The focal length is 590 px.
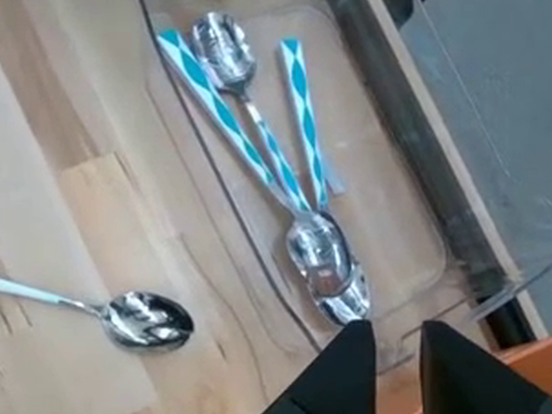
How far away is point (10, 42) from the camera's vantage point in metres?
0.380

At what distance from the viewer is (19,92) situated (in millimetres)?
373

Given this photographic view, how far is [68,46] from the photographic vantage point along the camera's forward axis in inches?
15.28

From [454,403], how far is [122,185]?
0.323 m

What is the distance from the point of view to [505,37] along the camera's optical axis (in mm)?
1572

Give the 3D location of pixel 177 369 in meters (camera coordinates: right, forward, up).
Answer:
(-0.058, 0.353, -0.097)

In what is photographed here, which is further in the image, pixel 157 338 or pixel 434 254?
pixel 434 254

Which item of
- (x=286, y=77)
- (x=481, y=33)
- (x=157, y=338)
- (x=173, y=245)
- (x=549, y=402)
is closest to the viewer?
(x=549, y=402)

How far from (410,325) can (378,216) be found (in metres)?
0.080

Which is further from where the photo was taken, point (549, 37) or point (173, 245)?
point (549, 37)

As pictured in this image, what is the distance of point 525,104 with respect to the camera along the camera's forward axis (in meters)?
1.532

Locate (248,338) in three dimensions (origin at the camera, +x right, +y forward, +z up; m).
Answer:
(-0.016, 0.368, -0.082)

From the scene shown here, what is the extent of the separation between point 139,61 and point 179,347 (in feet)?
0.606

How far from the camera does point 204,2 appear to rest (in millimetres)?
420

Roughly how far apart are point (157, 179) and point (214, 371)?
12.4 centimetres

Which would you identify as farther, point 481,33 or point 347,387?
point 481,33

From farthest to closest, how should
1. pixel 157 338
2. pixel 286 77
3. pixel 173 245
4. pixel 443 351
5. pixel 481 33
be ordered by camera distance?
pixel 481 33, pixel 286 77, pixel 173 245, pixel 157 338, pixel 443 351

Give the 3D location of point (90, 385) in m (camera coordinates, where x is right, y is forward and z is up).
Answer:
(-0.104, 0.339, -0.101)

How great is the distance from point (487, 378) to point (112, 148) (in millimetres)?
334

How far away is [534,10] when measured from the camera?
1.627m

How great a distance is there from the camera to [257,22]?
42.6cm

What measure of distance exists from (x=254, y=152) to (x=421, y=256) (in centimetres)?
13.9

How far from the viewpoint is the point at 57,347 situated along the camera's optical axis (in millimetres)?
341
